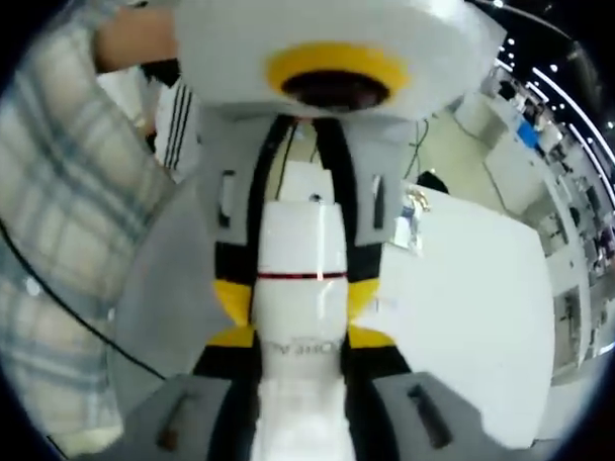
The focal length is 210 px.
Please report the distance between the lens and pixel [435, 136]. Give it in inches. 82
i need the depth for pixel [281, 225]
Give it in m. 0.10
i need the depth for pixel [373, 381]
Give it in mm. 54
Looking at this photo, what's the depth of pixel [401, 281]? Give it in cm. 36
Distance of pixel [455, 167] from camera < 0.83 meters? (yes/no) no
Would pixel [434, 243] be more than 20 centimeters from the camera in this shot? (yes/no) yes
